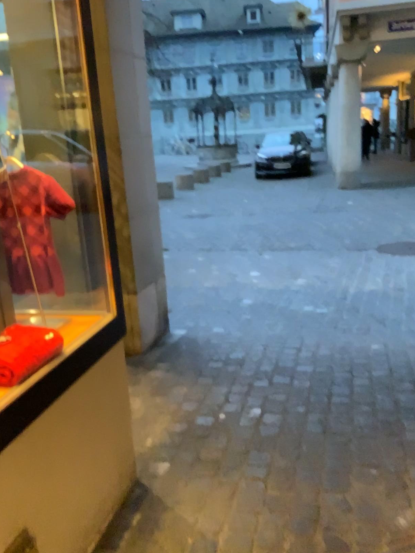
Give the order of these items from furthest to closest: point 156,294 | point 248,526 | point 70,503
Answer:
1. point 156,294
2. point 248,526
3. point 70,503

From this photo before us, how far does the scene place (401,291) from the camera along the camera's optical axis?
4387 mm

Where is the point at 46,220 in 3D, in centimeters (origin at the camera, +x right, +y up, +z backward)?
(-58, 20, -199)

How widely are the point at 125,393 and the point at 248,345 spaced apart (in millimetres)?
1468

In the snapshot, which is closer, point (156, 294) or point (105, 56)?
point (105, 56)

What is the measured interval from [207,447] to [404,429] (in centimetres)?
85

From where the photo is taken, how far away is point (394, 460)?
213cm

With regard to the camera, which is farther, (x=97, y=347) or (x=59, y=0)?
(x=59, y=0)

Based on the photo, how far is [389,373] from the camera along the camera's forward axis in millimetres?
2917

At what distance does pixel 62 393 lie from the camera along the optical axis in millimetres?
1594

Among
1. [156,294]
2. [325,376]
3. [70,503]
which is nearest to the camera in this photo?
[70,503]

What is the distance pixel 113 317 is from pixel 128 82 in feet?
5.31

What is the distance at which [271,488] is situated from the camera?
6.60 feet

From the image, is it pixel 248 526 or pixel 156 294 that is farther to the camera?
pixel 156 294

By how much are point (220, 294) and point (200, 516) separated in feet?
9.13

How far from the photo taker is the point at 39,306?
80.1 inches

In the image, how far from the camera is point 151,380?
9.83 feet

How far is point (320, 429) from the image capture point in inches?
93.9

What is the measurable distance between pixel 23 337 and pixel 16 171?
545 millimetres

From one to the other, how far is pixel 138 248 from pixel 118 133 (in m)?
0.90

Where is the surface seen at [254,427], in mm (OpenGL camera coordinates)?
(208, -677, -2445)

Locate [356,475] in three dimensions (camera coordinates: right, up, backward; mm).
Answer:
(562, -754, -2049)

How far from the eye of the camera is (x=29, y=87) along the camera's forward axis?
3.12 m
